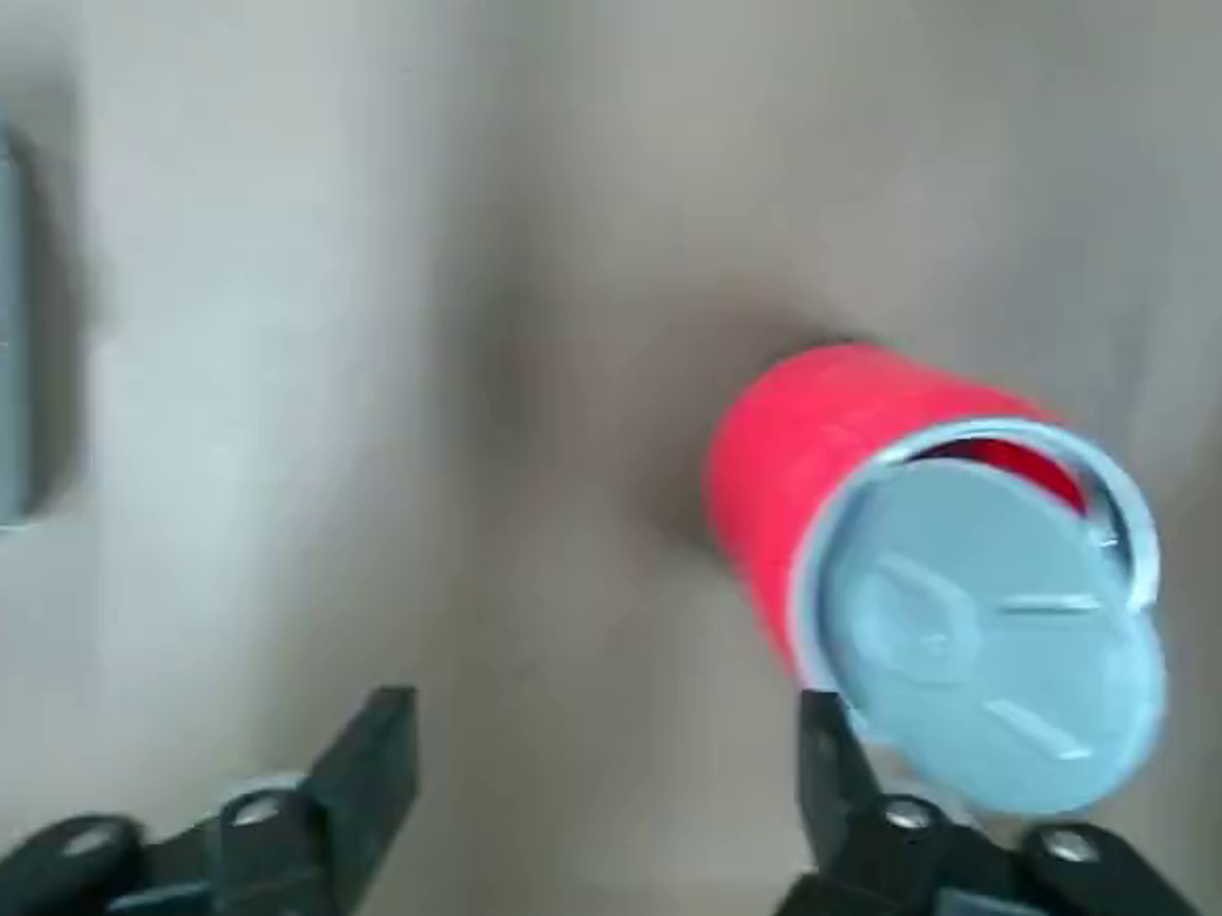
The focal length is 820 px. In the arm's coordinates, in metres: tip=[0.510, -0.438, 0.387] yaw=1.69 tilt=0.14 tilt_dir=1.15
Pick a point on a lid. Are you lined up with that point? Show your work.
Lid: pixel (984, 644)
Spot straight below the gripper: (576, 407)
Offset right in the image ≈ 0.174 m
Offset up in the image ≈ -0.075 m
Image right, in the arm's axes = (cos(yaw), sin(yaw)) = (cos(1.69), sin(1.69)) = (-0.119, 0.993)
Image up, in the arm's axes = (-sin(yaw), cos(yaw)) = (-0.993, -0.119)
Move = offset right × image right + offset up × image up = 0.174 × (-0.119, 0.993) + (-0.075) × (-0.993, -0.119) = (0.054, 0.182) m
New position = tip + move = (0.510, -0.438) + (0.054, 0.182) = (0.564, -0.256) m
Length of the move = √(0.054² + 0.182²) = 0.190 m
Lined up (within 0.02 m)? 0.190 ≥ 0.02, so no
